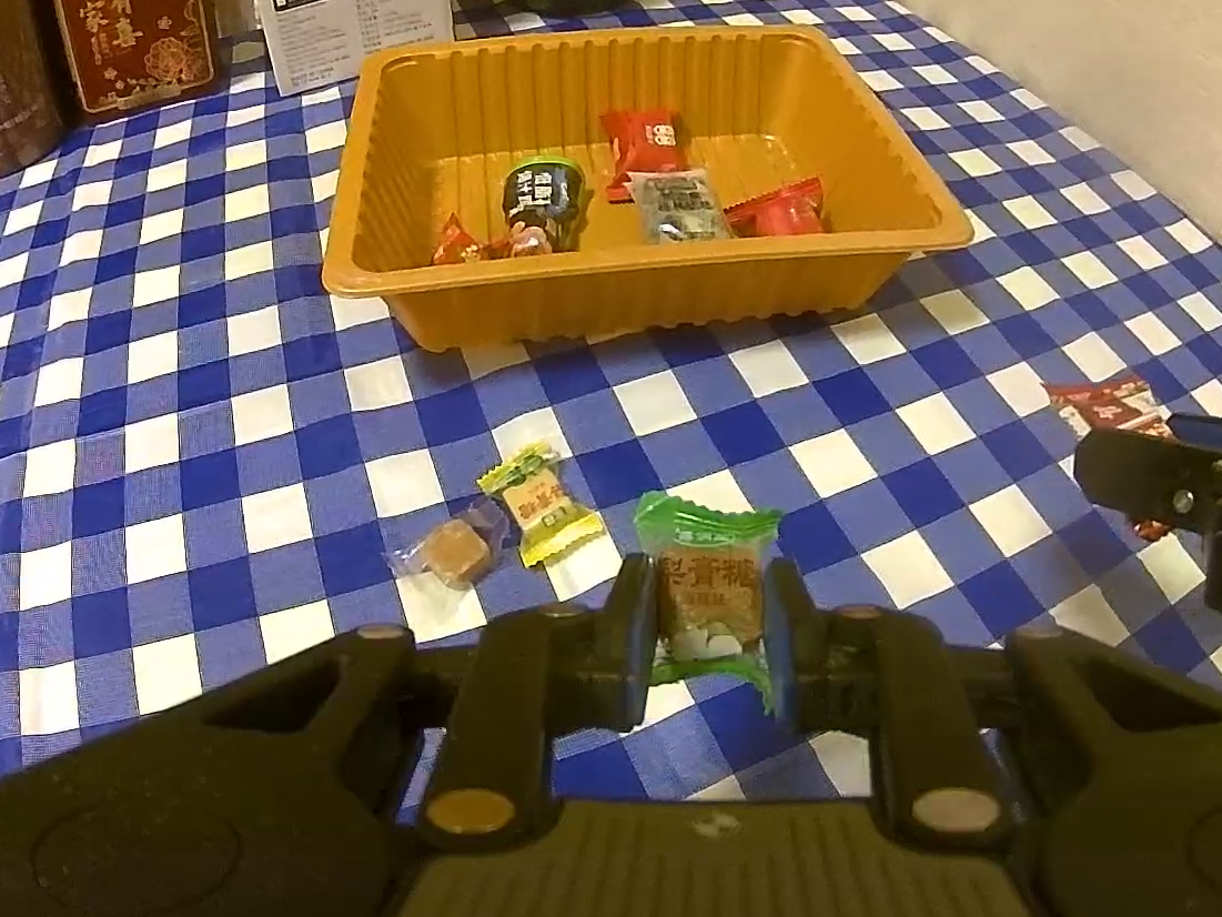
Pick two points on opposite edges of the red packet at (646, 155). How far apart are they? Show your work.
Physical size ~ 3.6 cm
Edges: (617, 157), (684, 153)
Apparent size = sqrt((684 - 617)**2 + (157 - 153)**2) = 67 px
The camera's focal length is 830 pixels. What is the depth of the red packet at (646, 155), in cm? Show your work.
Distance = focal length * physical size / apparent size = 830 * 3.6 / 67 = 44.6 cm
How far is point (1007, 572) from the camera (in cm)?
30.5
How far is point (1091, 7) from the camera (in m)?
0.517
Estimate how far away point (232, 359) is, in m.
0.339
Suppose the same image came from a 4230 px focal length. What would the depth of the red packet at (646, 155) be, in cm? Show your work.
Distance = focal length * physical size / apparent size = 4230 * 3.6 / 67 = 227.3 cm
